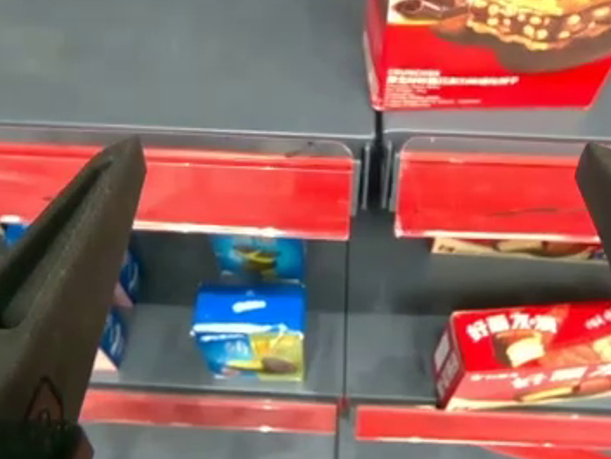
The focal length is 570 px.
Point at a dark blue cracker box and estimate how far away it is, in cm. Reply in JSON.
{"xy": [248, 321], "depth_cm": 48.9}
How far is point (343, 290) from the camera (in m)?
0.641
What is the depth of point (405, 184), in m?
0.246
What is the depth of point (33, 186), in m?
0.255
